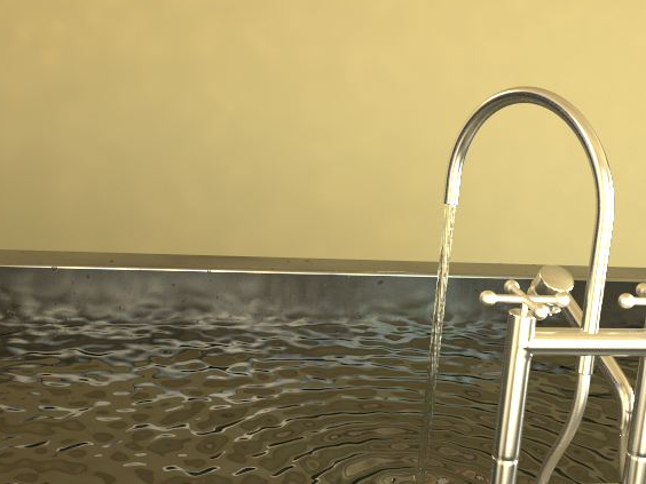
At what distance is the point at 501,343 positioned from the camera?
2021 millimetres

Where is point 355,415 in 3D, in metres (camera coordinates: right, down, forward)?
(0.05, 0.27, 1.63)

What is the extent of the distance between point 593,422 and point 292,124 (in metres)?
2.86

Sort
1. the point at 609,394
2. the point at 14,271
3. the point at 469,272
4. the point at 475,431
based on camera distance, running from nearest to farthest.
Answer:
the point at 475,431 < the point at 609,394 < the point at 14,271 < the point at 469,272

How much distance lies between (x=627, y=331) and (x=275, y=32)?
10.9ft

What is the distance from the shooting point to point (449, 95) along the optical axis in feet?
14.5

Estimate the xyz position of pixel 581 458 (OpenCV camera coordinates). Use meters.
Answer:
(0.39, 0.33, 1.54)

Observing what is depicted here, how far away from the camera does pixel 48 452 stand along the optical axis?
145 centimetres

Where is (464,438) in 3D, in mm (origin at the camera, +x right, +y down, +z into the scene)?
(218, 302, 1567)

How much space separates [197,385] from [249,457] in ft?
0.87

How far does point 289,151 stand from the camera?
4378mm

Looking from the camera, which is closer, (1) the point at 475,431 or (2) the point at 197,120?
(1) the point at 475,431

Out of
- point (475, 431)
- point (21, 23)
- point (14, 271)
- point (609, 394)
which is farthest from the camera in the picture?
point (21, 23)

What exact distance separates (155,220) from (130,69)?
642 mm

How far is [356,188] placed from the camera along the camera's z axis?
4.47 meters

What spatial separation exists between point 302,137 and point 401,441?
2.93m

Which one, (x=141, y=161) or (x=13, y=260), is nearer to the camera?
(x=13, y=260)

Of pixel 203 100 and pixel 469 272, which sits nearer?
pixel 469 272

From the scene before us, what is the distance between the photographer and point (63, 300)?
76.3 inches

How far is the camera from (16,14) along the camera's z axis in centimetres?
405

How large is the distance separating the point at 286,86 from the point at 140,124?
2.05 ft

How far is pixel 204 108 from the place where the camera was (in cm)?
427

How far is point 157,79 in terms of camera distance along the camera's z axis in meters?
4.21
